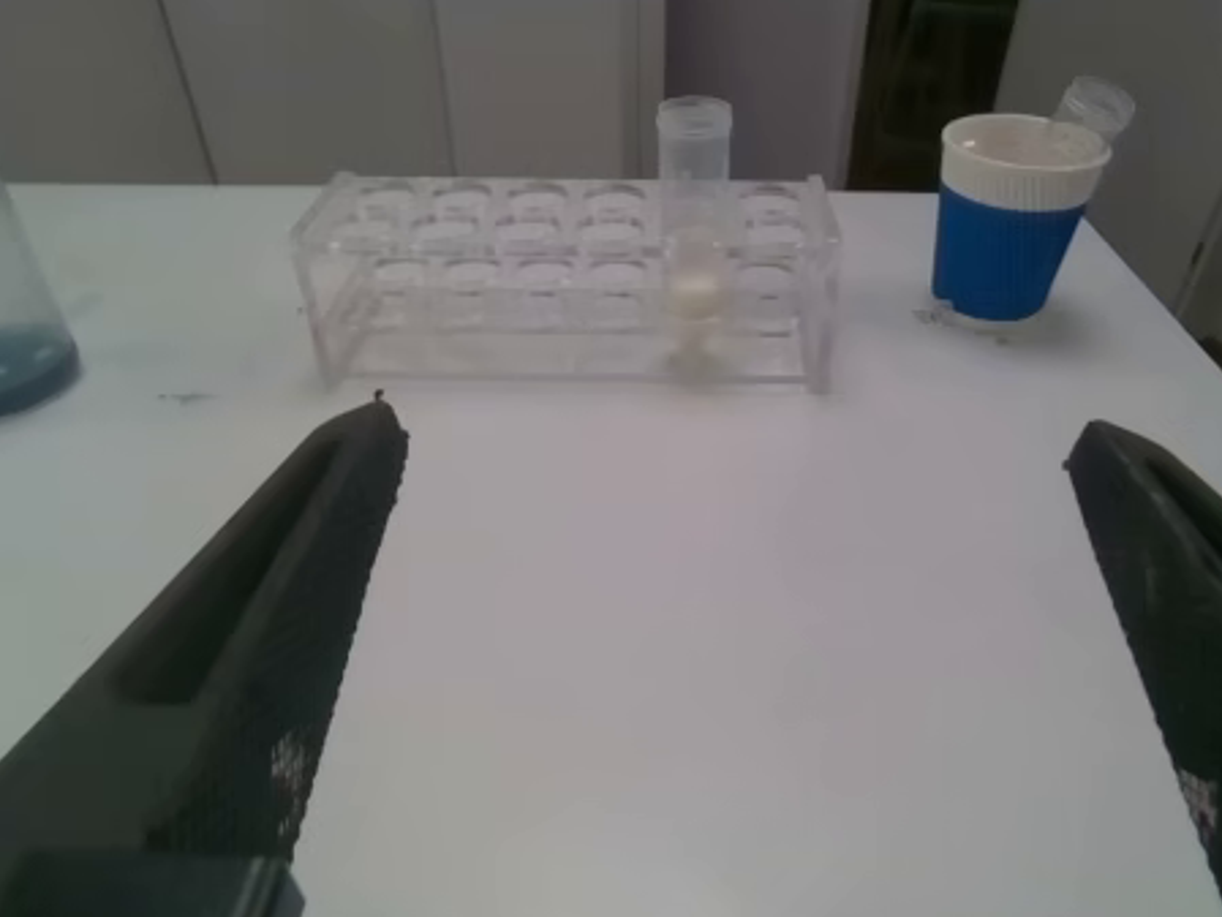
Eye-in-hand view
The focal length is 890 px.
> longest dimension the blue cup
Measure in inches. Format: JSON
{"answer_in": 4.1}
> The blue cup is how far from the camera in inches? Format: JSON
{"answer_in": 17.2}
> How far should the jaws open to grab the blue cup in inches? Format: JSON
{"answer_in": 2.5}
